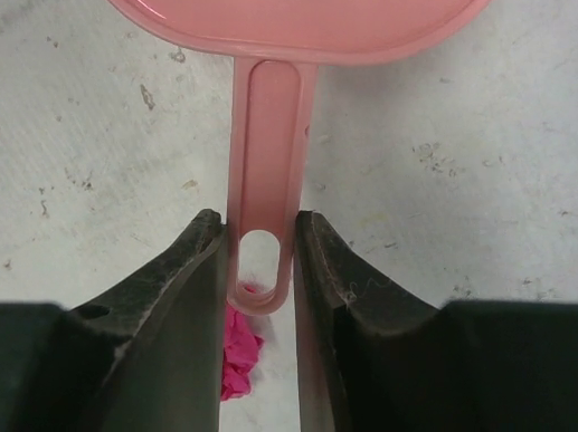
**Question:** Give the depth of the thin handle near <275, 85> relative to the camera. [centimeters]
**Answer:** 13

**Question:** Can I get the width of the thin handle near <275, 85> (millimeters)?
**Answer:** 21

